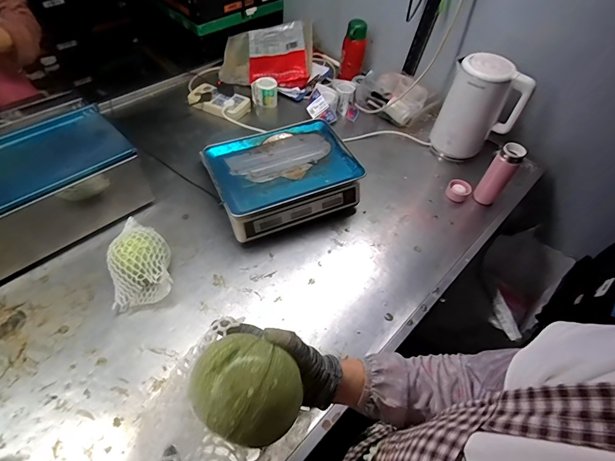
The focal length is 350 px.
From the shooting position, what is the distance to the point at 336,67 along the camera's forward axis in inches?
51.50

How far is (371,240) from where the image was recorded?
2.711 ft

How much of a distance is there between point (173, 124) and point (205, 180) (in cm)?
28.2

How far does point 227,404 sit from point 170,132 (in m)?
0.928

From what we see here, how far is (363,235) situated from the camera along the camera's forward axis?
2.737 feet

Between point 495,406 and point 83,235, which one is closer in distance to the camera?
point 495,406

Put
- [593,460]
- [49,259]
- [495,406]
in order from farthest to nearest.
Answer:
[49,259]
[495,406]
[593,460]

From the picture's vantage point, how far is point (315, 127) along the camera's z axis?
910 mm

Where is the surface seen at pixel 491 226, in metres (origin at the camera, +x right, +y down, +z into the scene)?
(0.445, -0.009, 0.844)

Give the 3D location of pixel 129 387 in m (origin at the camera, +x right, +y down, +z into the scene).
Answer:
(-0.308, 0.271, 0.604)

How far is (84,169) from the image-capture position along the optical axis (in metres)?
0.691

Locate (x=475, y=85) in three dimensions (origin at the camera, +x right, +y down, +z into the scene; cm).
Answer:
(40.3, -34.7, 83.9)

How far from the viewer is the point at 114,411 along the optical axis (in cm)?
58.3

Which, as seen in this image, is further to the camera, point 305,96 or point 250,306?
point 305,96

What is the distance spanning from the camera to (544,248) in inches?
45.49

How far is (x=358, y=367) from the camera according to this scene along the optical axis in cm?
40.9

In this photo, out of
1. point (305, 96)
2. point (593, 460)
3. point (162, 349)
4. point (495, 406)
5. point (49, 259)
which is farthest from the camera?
point (305, 96)

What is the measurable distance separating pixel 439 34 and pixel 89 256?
3.903 ft

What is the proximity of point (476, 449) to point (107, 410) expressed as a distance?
58.1cm

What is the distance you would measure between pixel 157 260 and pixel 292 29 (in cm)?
100.7

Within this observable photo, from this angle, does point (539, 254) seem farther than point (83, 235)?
Yes

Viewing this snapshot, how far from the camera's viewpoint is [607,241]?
3.409 ft

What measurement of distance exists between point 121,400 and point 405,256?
2.052 ft
